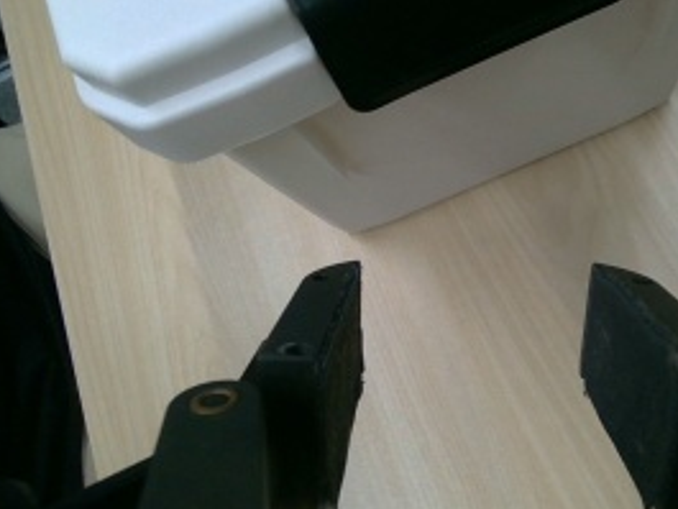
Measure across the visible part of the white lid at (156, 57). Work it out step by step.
True span ≈ 5.3 cm
Endpoints: (62, 57), (315, 57)
Apparent span = 315 - 62 = 253 px
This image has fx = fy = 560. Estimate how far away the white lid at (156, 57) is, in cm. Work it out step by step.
Distance from the camera = focal length * true span / apparent span = 560 * 5.3 / 253 = 11.7 cm
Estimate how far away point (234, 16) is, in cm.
10.6
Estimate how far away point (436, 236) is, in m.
0.24
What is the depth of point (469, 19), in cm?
11.1
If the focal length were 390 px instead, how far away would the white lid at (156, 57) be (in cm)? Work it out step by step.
Distance from the camera = focal length * true span / apparent span = 390 * 5.3 / 253 = 8.2 cm
